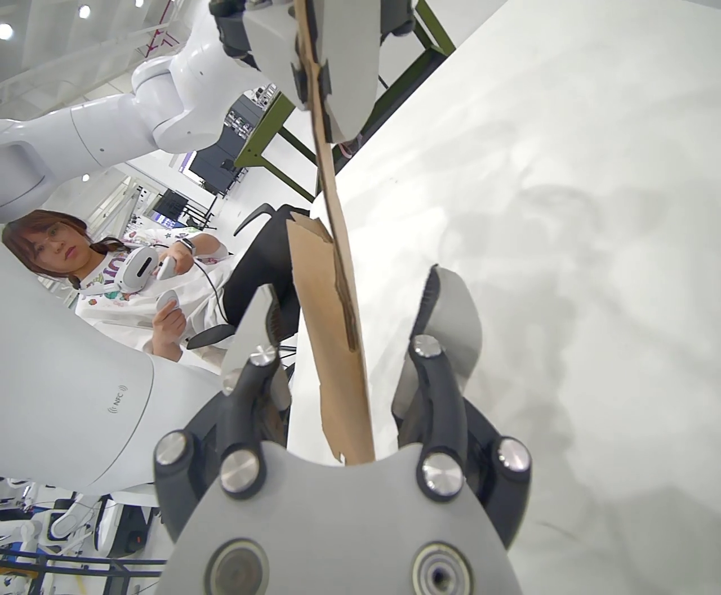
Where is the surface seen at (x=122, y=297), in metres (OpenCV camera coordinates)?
(-0.674, 0.043, 0.749)

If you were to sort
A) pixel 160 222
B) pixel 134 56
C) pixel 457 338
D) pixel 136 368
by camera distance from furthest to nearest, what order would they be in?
1. pixel 134 56
2. pixel 160 222
3. pixel 136 368
4. pixel 457 338

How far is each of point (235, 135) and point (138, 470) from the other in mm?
4831

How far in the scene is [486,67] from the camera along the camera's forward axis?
0.366 metres

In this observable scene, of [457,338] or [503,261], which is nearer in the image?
[457,338]

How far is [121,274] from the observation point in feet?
2.439

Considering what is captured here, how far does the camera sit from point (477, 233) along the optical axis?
10.64 inches

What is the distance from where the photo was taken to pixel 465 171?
31.8 centimetres

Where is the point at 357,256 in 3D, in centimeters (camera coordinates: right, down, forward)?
(0.5, -4.1, 42.5)

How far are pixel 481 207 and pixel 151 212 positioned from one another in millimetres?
5226

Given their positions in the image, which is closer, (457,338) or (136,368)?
(457,338)

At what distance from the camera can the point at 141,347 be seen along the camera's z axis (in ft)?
2.379

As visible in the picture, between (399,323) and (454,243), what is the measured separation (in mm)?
106

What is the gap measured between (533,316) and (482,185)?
160 mm

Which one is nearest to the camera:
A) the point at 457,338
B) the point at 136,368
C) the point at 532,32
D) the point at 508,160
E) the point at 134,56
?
the point at 457,338

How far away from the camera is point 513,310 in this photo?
214 millimetres

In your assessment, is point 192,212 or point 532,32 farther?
point 192,212

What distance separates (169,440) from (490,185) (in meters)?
0.323

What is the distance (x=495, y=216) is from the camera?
263 mm

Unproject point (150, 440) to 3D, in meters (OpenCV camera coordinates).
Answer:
(-0.288, 0.224, 0.357)

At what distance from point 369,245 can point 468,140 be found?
19.3 centimetres

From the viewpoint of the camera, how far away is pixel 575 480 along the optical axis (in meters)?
0.142

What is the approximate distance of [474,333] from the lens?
9.0 centimetres
